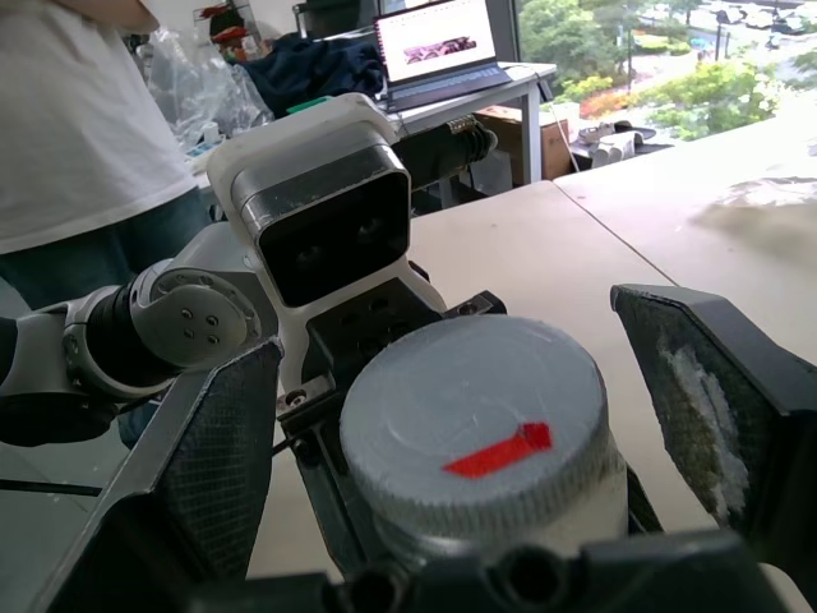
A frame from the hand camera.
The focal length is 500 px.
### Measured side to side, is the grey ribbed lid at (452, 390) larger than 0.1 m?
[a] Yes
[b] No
[b] No

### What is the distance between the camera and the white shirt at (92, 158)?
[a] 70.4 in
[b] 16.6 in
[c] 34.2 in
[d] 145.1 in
[c] 34.2 in

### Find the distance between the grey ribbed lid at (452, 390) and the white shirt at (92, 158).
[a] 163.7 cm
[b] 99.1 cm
[b] 99.1 cm

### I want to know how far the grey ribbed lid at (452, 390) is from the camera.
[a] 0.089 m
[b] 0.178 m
[a] 0.089 m

